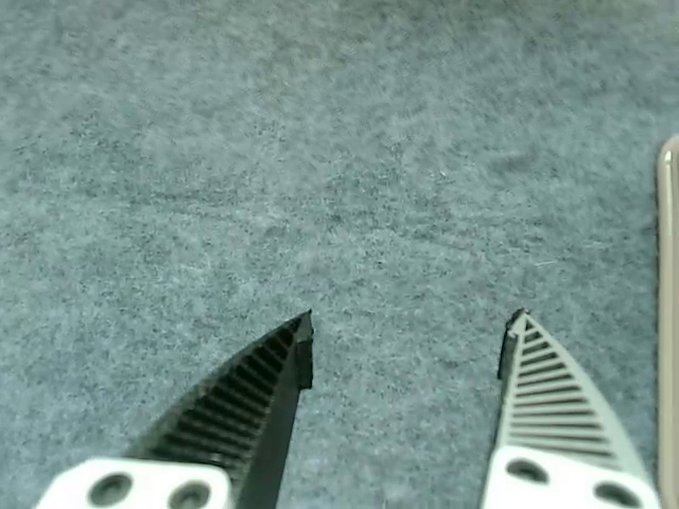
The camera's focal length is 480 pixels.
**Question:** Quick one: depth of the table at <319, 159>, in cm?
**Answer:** 19 cm.

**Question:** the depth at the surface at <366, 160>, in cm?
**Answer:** 19 cm.

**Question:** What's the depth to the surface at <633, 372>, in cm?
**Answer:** 15 cm.

